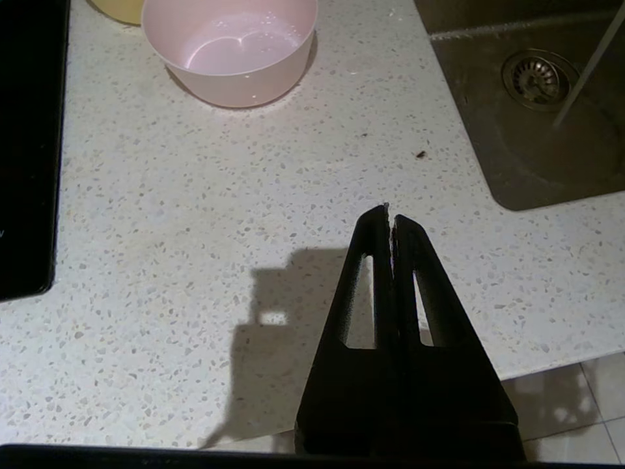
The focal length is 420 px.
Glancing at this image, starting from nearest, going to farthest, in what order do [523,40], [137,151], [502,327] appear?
[502,327] < [137,151] < [523,40]

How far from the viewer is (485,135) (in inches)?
21.79

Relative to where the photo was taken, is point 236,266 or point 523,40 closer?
point 236,266

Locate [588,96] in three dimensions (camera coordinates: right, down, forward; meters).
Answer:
(0.389, -0.195, 0.568)

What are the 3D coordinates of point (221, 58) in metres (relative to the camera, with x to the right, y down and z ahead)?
(-0.072, -0.140, 0.344)

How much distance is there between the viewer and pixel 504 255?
0.867 ft

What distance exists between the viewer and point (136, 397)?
24.7 cm

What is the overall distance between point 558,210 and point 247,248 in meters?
0.210

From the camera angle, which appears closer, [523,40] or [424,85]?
[424,85]

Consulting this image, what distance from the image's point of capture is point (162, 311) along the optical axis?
267 mm

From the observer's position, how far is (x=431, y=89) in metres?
0.321

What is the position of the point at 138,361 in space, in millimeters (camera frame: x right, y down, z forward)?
(-102, 75, 255)

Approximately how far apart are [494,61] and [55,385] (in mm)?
647

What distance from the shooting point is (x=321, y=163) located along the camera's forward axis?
0.301 m

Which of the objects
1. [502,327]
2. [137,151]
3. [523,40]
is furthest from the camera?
[523,40]

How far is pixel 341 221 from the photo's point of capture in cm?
28.2

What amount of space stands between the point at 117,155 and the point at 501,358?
0.957 feet

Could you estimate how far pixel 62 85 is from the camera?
13.28 inches

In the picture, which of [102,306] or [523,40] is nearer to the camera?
[102,306]

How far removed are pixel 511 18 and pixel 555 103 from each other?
0.169m

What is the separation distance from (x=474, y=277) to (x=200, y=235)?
179 mm

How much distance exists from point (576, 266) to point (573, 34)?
544mm

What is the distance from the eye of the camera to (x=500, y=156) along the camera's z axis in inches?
21.13
